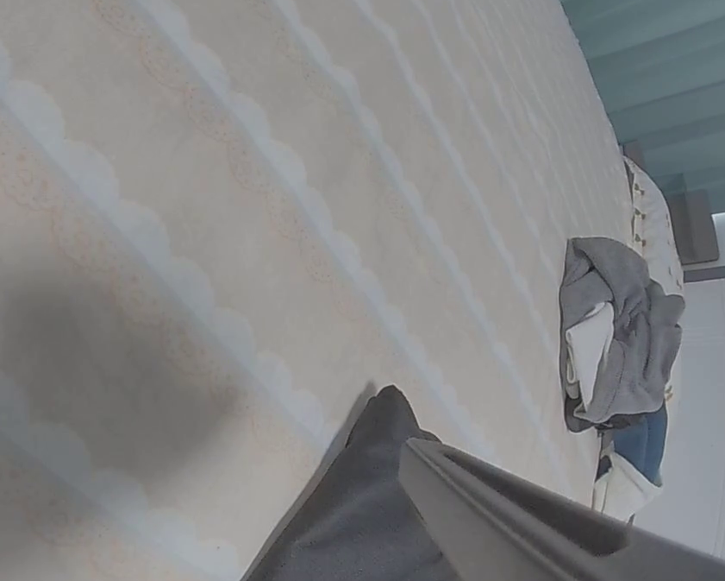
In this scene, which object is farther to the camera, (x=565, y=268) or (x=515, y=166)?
(x=565, y=268)

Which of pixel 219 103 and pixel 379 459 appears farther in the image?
pixel 379 459

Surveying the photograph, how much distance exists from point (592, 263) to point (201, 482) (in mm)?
561

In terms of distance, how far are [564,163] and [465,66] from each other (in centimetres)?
31.6

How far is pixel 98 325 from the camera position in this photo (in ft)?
0.435

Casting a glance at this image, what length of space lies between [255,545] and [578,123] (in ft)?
2.836

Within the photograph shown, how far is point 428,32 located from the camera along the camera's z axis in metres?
0.348

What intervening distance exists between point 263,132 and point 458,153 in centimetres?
20.3

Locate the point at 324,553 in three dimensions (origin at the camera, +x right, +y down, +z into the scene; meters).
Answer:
(-0.010, 0.121, 0.198)

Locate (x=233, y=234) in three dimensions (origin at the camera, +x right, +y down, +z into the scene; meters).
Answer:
(-0.052, -0.023, 0.180)

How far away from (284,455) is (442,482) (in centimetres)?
12.5

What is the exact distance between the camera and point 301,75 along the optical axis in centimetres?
22.0

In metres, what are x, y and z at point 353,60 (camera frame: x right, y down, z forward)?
(0.001, -0.137, 0.257)

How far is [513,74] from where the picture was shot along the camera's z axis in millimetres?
515

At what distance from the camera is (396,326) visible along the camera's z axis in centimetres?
27.3

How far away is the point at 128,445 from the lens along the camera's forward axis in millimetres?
140

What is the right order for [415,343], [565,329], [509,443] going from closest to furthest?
[415,343] → [509,443] → [565,329]

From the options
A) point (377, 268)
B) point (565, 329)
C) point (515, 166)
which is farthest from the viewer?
point (565, 329)

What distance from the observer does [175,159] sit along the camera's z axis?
15.9cm

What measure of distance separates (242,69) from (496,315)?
28.8cm

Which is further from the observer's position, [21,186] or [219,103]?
[219,103]

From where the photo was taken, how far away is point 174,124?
15.9cm

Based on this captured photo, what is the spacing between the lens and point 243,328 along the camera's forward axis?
183 millimetres
